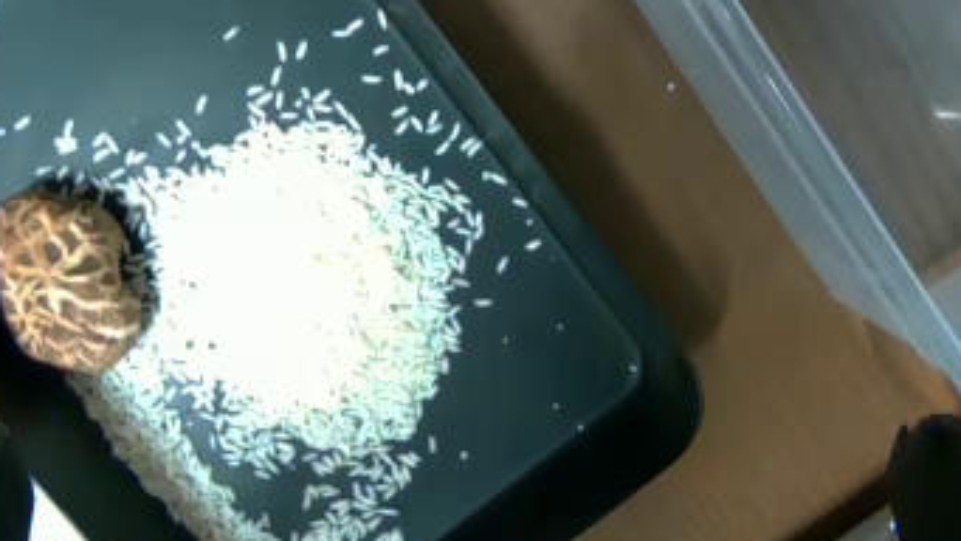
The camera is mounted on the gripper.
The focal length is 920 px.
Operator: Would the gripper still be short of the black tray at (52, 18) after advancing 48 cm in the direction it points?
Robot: No
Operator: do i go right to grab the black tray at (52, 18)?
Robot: No
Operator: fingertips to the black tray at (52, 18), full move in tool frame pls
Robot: 14.1 cm left, then 2.6 cm down, then 22.9 cm forward
